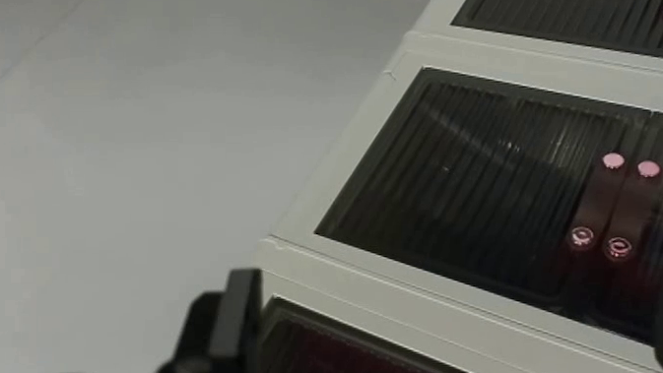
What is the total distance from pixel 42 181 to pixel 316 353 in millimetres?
750

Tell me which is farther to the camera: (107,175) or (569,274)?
(107,175)

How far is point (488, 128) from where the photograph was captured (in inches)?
23.99

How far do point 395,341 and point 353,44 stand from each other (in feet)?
2.558

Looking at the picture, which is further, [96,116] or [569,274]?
[96,116]

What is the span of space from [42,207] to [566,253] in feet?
2.637

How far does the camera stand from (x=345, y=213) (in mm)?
575

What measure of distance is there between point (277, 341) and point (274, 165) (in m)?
0.542

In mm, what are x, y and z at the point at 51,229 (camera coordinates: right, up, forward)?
(-397, -62, 1021)

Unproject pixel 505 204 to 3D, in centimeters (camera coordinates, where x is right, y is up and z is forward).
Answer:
(13.3, -1.4, 55.1)

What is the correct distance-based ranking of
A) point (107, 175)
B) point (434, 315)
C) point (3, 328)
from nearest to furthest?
point (434, 315) < point (3, 328) < point (107, 175)

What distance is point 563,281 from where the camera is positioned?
49.3 centimetres

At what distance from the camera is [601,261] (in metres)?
0.498

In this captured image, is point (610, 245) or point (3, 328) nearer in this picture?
point (610, 245)

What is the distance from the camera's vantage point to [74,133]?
1.161 metres

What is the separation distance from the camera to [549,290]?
1.607 feet

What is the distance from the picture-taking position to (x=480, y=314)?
47.7cm

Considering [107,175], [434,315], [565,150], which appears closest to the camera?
[434,315]

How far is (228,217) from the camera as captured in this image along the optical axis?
3.210 feet

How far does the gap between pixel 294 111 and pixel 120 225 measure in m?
0.307

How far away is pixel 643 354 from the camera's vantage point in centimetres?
43.2

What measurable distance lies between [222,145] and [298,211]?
1.714ft

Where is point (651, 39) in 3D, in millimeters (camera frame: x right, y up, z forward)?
(280, 128, 643)
